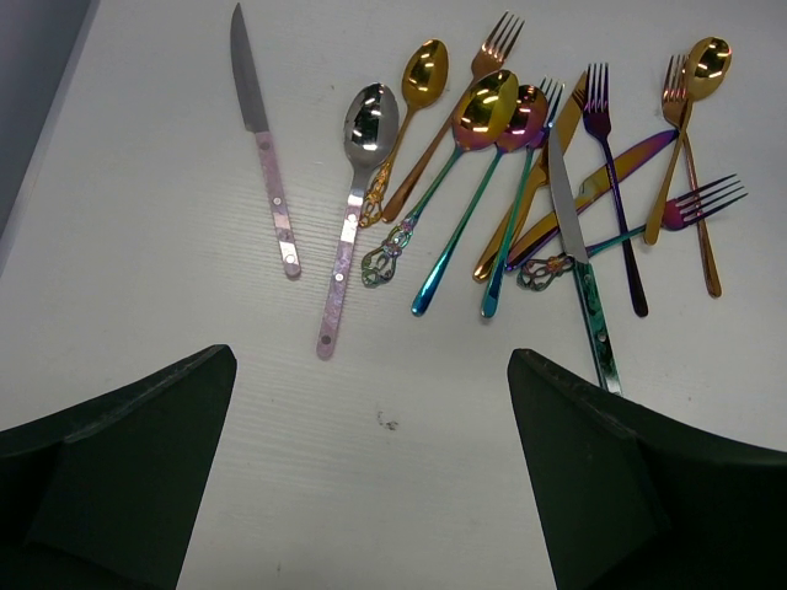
How far ahead of your fingertips is the gold knife at <569, 117>, counting only the way the gripper faces?
=> 29.4 cm
The gold knife at <569, 117>, relative to the gripper: left side or right side?
=> right
Report the distance the gold spoon at <424, 76> lies ahead of the fingertips along the gripper's heading.
=> 29.4 cm
Along the gripper's pointing direction, would the silver spoon at <373, 116> lie beyond a 50 cm advance?
=> nope
from the fingertips, is the pink-handled knife at <250, 95> under 12 cm away
=> nope
